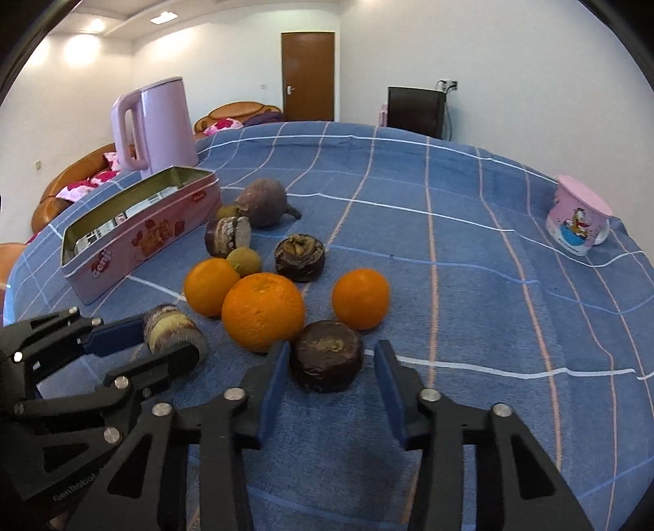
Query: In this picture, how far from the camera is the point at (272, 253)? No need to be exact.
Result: The point at (272, 253) sits about 20 centimetres away.
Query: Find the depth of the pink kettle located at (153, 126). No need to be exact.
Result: Depth: 32 centimetres.
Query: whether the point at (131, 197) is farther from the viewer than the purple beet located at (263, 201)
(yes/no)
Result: Yes
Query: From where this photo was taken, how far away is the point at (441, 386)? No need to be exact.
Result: Roughly 12 centimetres from the viewpoint.
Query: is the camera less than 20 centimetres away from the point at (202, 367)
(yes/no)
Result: Yes
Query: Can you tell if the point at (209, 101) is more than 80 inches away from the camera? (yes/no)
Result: Yes
